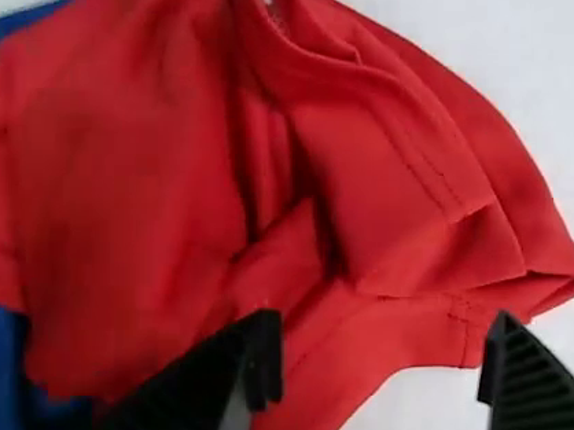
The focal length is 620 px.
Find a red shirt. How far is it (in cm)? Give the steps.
Location: (206, 146)
Opposite edges: (8, 40), (405, 366)
Size in the image = √((405 − 8)² + (366 − 40)²) = 514 px
Real size ≈ 16.9 cm
Distance from the camera = focal length × real size / size in the image = 620 × 16.9 / 514 = 20.4 cm
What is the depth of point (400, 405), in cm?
20.2
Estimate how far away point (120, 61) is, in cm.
20.0
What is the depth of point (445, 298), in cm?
18.3
